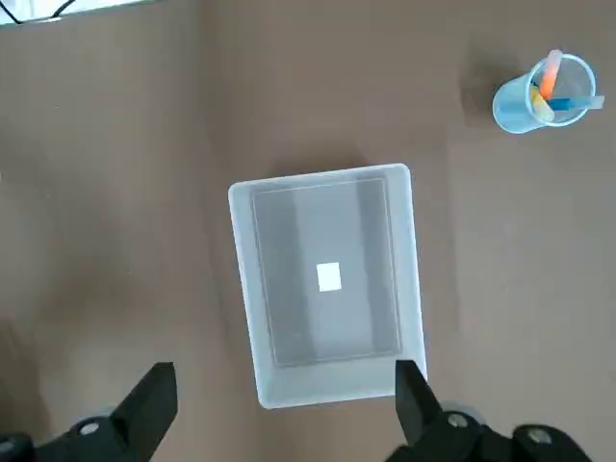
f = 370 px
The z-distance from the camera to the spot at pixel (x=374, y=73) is 56.3 cm.
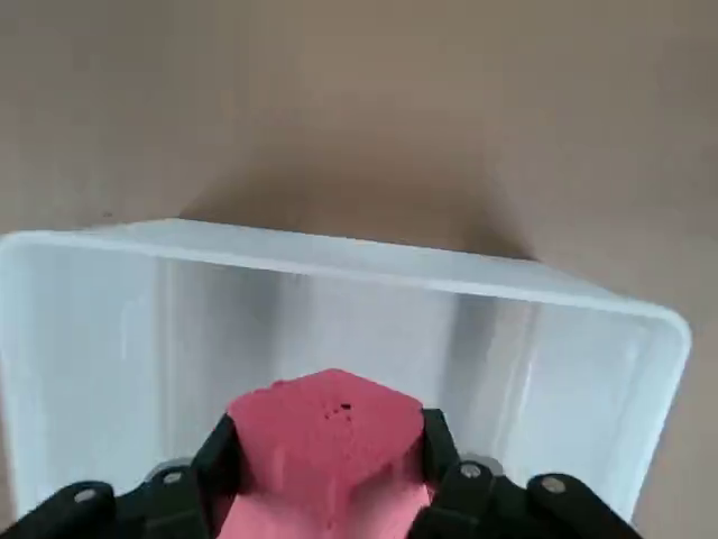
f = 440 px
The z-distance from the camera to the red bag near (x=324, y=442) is 11.9 cm.
